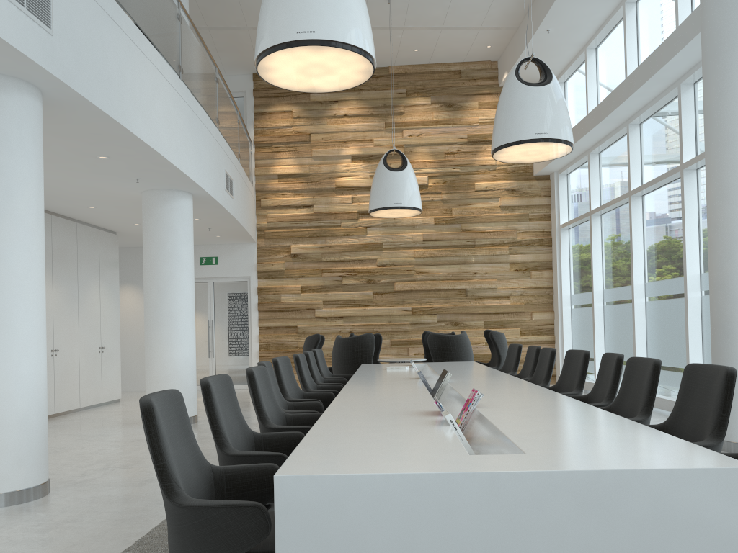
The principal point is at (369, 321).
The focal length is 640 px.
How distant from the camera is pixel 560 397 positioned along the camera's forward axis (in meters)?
4.03

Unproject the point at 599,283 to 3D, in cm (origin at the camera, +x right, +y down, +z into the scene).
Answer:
(404, -66, 1122)

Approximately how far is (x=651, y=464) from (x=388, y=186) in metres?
8.45

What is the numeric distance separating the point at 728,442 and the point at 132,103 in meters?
6.34

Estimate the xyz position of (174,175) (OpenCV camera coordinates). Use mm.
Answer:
(-2330, -1739, 7637)

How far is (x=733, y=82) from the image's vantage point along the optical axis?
5736 millimetres

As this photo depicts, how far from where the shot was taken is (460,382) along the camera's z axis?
17.3ft

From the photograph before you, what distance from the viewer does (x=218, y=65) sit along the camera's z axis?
13.1 meters

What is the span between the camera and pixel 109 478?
17.6ft

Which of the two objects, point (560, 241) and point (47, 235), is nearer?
point (47, 235)

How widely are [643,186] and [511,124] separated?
11.5ft

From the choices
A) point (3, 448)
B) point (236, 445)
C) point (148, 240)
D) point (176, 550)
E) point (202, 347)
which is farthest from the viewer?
point (202, 347)

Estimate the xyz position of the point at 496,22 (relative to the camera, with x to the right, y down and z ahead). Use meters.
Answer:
(2.31, -5.40, 11.56)

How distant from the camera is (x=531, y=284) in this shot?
1312 cm

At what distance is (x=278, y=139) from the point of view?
13485 millimetres

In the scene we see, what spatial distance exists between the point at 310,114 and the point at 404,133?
2.01m

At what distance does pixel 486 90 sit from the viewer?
1320 centimetres

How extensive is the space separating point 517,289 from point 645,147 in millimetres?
4231

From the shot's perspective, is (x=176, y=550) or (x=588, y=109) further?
(x=588, y=109)

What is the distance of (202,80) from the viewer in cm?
870

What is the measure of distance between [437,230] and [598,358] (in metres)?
4.19

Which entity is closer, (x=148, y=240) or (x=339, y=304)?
(x=148, y=240)

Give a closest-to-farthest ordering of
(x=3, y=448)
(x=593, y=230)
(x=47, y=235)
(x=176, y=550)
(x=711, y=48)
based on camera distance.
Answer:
(x=176, y=550)
(x=3, y=448)
(x=711, y=48)
(x=47, y=235)
(x=593, y=230)
